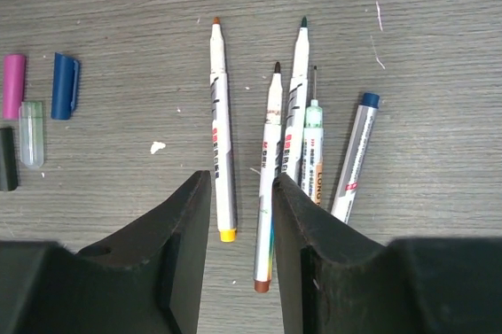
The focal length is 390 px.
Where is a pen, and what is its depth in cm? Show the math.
Location: (273, 125)
Edges: (261, 292), (276, 63)
Span in the image = √((276 − 261)² + (292 − 63)²) = 229 px
Real span ≈ 13.3 cm
Depth = focal length × real span ÷ span in the image = 390 × 13.3 ÷ 229 = 22.7 cm
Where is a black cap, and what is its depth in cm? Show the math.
Location: (3, 150)
Edges: (2, 128), (7, 191)
Span in the image = √((7 − 2)² + (191 − 128)²) = 63 px
Real span ≈ 4.1 cm
Depth = focal length × real span ÷ span in the image = 390 × 4.1 ÷ 63 = 25.4 cm
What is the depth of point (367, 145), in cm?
21.6
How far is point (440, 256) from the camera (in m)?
0.034
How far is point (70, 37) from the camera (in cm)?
24.6
